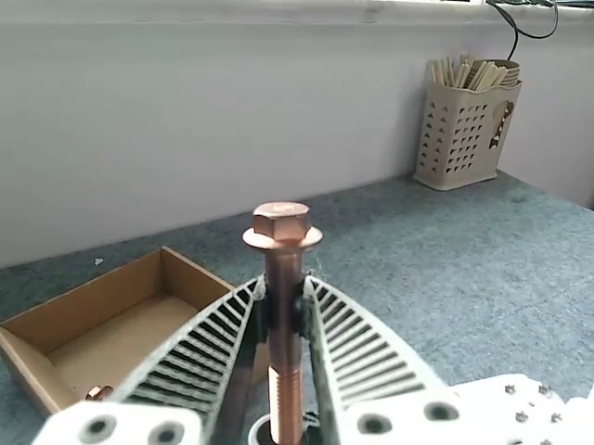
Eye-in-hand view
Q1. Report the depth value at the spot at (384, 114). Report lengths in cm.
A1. 62.6

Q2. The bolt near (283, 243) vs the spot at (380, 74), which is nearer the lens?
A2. bolt near (283, 243)

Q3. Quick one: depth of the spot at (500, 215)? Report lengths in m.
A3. 0.605

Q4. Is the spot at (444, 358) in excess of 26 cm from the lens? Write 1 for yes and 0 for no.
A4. 1

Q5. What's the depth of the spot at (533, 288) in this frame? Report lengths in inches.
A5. 18.1

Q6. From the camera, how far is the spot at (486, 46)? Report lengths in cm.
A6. 66.8

